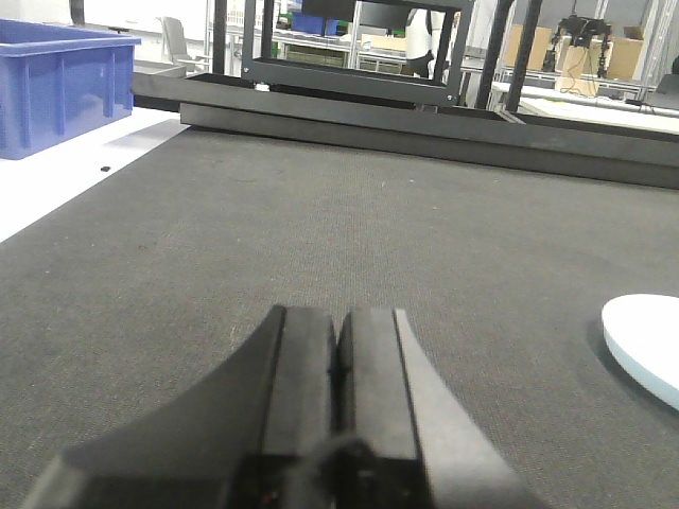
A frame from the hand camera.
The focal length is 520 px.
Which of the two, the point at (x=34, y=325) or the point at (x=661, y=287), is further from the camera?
point at (x=661, y=287)

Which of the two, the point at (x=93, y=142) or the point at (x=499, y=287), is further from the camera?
point at (x=93, y=142)

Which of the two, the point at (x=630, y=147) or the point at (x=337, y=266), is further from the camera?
point at (x=630, y=147)

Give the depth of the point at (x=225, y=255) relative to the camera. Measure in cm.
49

